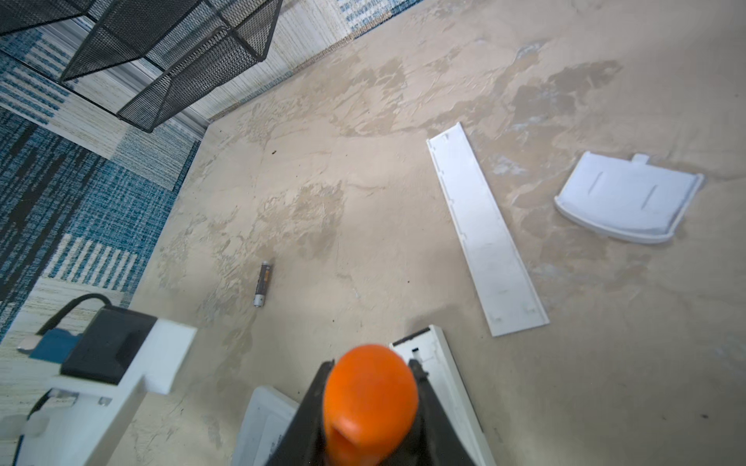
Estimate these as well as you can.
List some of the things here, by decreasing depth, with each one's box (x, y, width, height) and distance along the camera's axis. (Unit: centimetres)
battery: [253, 261, 18, 46]; 26.4 cm
white plastic cover: [231, 386, 68, 80]; 19.8 cm
white plastic strip: [427, 123, 122, 213]; 15.0 cm
white plastic cover: [555, 152, 149, 92]; 13.7 cm

